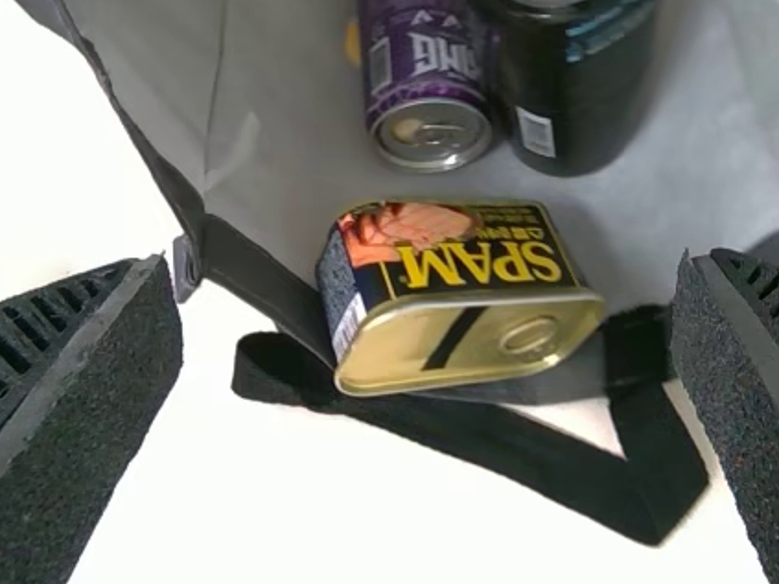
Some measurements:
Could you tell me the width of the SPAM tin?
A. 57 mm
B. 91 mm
B
